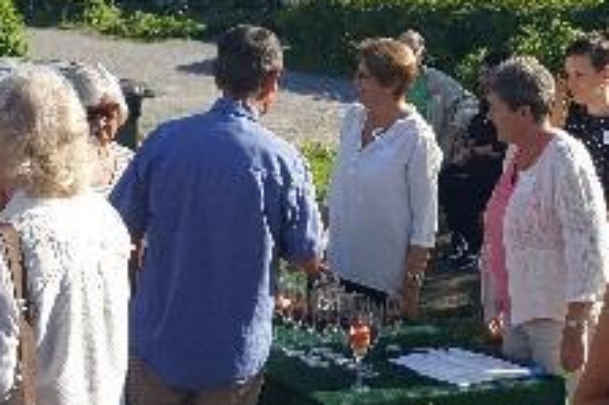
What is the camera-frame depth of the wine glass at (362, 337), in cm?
584.6
